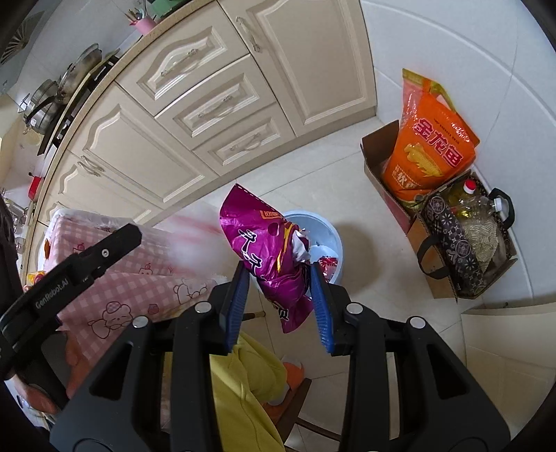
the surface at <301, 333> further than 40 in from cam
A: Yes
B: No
B
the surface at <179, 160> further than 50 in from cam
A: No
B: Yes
A
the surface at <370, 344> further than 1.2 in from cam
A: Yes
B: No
A
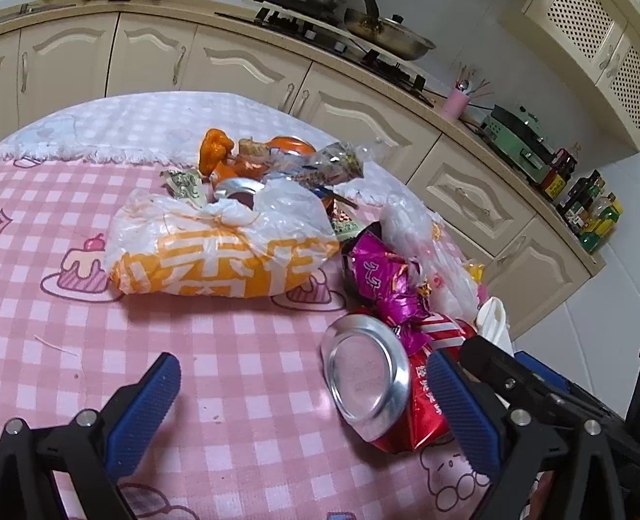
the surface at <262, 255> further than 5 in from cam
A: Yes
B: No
A
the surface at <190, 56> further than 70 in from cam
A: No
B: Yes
A
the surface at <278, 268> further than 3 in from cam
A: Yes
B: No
A
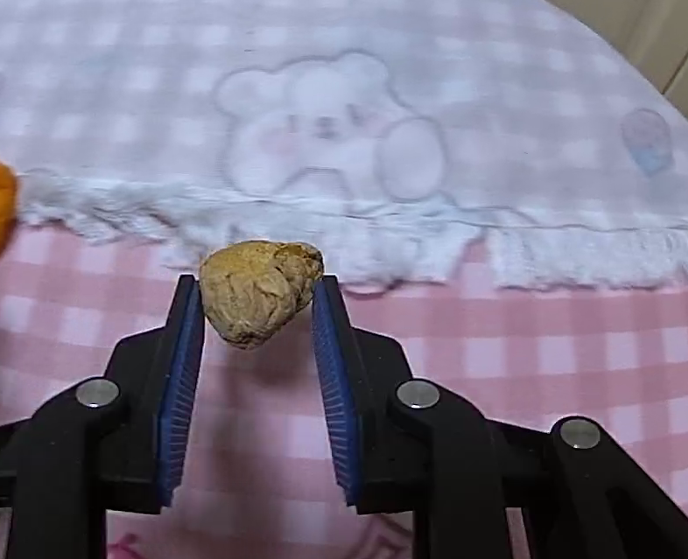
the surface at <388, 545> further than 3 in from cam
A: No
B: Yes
B
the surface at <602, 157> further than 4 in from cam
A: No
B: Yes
B
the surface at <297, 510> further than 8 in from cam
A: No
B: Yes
A
